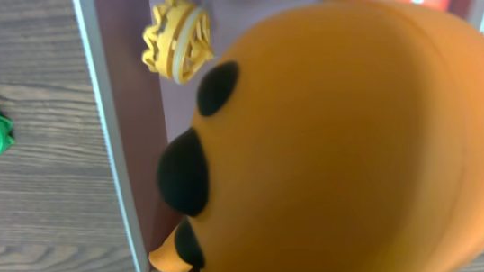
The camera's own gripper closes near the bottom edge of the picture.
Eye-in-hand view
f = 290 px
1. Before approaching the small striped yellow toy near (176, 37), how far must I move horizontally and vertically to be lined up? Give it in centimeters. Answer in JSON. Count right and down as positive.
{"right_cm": -6.0, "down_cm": -6.3}
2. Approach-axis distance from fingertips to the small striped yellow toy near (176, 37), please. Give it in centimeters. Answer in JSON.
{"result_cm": 11.5}
